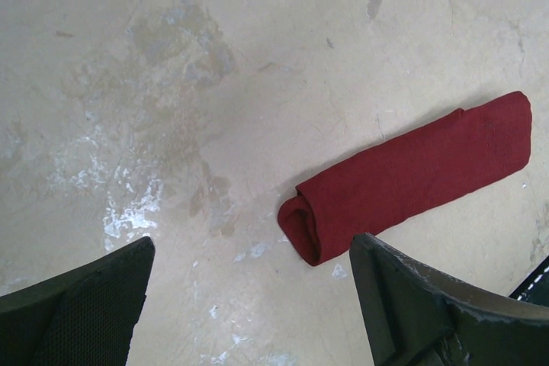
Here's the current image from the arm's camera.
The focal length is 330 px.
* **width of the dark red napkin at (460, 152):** 82 millimeters
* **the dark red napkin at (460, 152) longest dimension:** 281 millimeters
